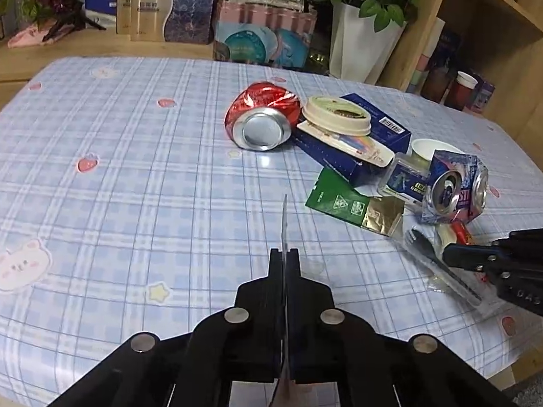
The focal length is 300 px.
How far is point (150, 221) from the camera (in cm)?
25.7
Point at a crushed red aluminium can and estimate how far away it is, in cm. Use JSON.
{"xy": [260, 119], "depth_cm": 33.1}
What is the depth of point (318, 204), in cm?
31.4
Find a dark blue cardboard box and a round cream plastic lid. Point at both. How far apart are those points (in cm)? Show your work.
Dark blue cardboard box: at (386, 128), depth ≈ 41.0 cm
Round cream plastic lid: at (337, 115), depth ≈ 33.3 cm
Difference in the image plane ≈ 8.6 cm
Depth difference = 41.0 − 33.3 = 7.7 cm
Straight-line distance = √(difference in the image plane² + depth difference²) = √(8.6² + 7.7²) = 11.5 cm
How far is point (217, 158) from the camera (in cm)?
34.1
